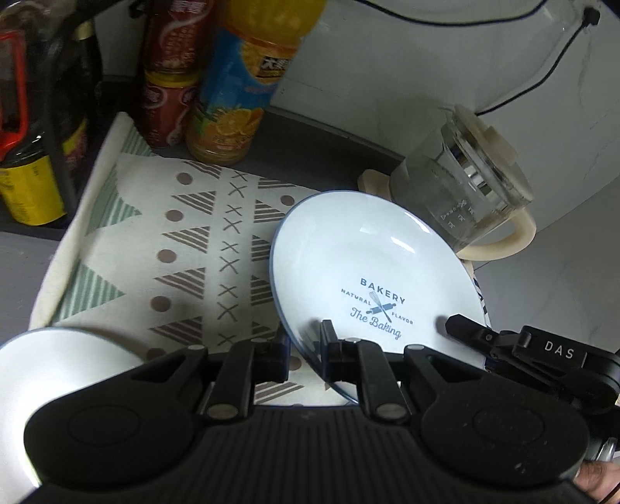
Q1. Let me know the depth of the red can at (x=167, y=78).
A1. ~22.0 centimeters

Q2. Let me know the depth of the orange juice bottle at (x=240, y=85).
A2. ~22.5 centimeters

Q3. Let me know the depth of the plate at (x=360, y=279).
A3. ~20.1 centimeters

Q4. Let me know the depth of the spot at pixel (x=452, y=185).
A4. ~28.2 centimeters

Q5. Let me know the depth of the patterned cloth at (x=202, y=248).
A5. ~26.4 centimeters

